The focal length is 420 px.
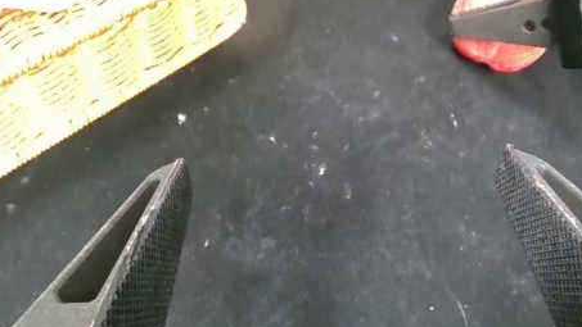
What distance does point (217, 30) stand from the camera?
270mm

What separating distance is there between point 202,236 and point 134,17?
117 mm

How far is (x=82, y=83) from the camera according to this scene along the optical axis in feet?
0.734

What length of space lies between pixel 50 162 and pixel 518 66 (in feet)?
0.993

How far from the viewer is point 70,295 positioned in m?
0.079

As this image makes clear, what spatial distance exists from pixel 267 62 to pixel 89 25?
0.110m

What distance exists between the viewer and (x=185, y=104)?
25.7 centimetres

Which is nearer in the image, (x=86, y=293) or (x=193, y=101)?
(x=86, y=293)

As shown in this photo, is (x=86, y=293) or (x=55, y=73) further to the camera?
(x=55, y=73)

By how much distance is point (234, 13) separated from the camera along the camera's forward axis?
10.71 inches

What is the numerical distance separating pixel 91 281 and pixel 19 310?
160 millimetres

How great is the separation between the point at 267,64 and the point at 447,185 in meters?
0.138

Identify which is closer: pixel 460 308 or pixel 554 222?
pixel 554 222

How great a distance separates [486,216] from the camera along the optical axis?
24.6cm

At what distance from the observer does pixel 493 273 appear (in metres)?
0.230

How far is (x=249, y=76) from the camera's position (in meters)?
0.270

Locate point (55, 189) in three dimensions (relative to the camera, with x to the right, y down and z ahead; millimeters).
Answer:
(-128, 14, 231)

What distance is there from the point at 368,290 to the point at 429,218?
2.30 inches

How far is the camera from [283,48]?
0.925ft

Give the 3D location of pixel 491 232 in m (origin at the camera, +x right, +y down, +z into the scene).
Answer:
(0.121, 0.042, 0.242)

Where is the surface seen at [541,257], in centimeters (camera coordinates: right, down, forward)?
(6.0, 2.2, 9.6)

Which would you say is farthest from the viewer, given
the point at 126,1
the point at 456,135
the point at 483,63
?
the point at 483,63

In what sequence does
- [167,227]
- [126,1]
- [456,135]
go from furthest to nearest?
1. [456,135]
2. [126,1]
3. [167,227]
